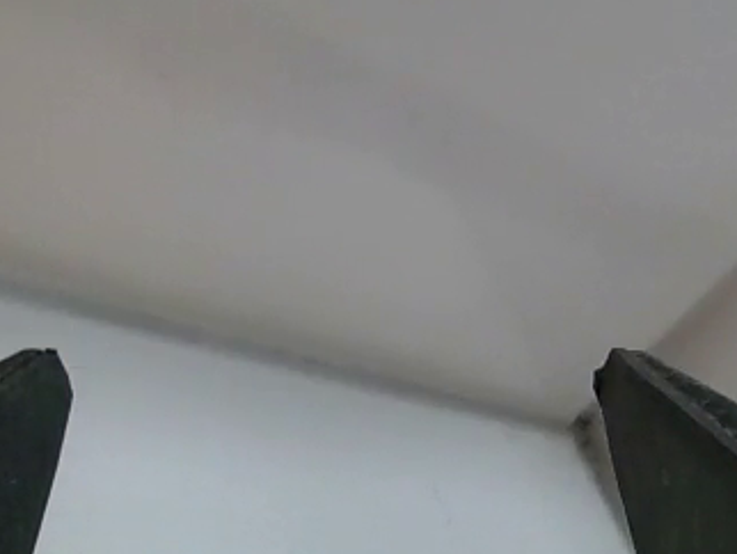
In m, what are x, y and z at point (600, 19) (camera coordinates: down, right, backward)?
(-0.200, 0.181, -0.693)

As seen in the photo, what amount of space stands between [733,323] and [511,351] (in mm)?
261

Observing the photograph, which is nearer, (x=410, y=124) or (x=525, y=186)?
(x=410, y=124)

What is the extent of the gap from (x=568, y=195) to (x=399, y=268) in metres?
0.169

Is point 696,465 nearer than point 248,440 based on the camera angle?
Yes

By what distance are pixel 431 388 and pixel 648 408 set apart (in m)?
0.844

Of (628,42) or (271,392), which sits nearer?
(628,42)

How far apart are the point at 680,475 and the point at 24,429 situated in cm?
9.3

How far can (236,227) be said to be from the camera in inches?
29.55

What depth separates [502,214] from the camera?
815mm

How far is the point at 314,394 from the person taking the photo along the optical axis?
840 millimetres

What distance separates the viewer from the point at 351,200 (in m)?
0.760

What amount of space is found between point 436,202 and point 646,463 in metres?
0.664

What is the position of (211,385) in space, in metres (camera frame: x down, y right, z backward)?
(0.092, -0.133, -0.765)

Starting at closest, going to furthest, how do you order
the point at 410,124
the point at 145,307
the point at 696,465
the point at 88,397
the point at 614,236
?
the point at 696,465 → the point at 88,397 → the point at 410,124 → the point at 145,307 → the point at 614,236

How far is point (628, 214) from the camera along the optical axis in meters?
0.856

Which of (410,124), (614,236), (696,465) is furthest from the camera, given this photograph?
(614,236)

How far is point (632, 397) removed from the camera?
135mm

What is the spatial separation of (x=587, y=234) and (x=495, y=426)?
24.6cm

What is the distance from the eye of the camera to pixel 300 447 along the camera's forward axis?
2.537ft

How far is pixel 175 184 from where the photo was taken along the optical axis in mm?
705

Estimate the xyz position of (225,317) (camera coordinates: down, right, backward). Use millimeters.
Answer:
(36, -131, -821)

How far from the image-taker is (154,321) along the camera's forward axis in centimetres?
78.1
